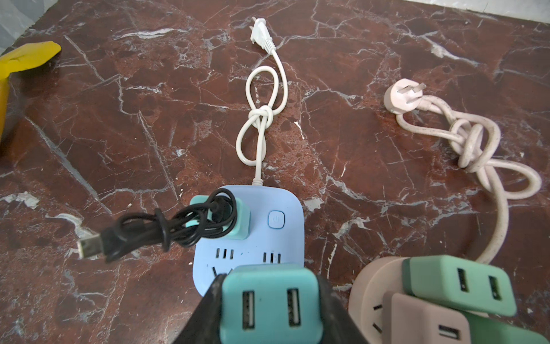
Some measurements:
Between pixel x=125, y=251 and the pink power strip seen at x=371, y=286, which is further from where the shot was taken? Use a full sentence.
Checking the pink power strip seen at x=371, y=286 against pixel x=125, y=251, the farther from the camera turns out to be the pink power strip seen at x=371, y=286.
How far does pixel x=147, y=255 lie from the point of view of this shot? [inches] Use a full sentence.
Pixel x=147, y=255 lies at roughly 8 in from the camera.
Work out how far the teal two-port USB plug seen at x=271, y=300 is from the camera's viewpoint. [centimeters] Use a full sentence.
The distance from the camera to the teal two-port USB plug seen at x=271, y=300 is 8 cm.
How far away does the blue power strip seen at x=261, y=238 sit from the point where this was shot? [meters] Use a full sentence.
The blue power strip seen at x=261, y=238 sits 0.18 m from the camera.
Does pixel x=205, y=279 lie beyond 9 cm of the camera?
yes
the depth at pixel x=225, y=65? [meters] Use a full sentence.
In camera coordinates, pixel x=225, y=65 has a depth of 0.29 m.
